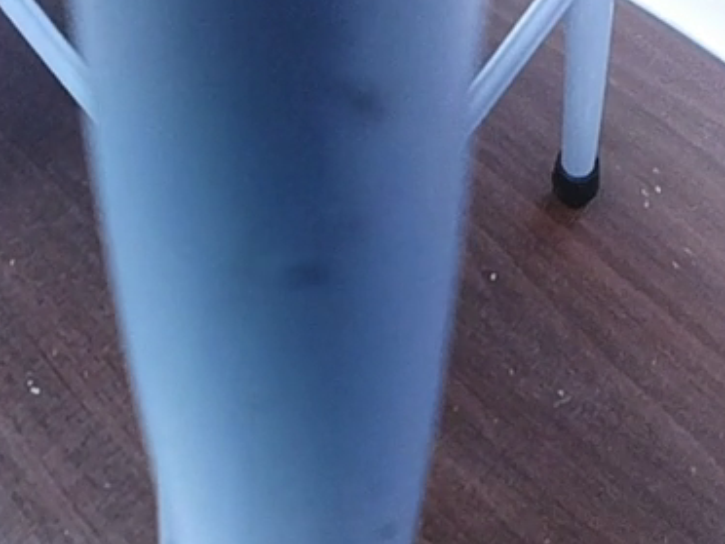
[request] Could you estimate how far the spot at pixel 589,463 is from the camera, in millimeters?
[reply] ~205 mm
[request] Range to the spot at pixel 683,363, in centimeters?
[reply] ~23.0 cm
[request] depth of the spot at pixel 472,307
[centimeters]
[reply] ~23.3 cm
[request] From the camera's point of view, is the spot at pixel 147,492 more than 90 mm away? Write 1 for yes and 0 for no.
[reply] 1
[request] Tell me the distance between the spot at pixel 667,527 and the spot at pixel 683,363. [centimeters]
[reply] ~6.4 cm
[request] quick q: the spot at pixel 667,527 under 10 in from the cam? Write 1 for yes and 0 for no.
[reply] 1
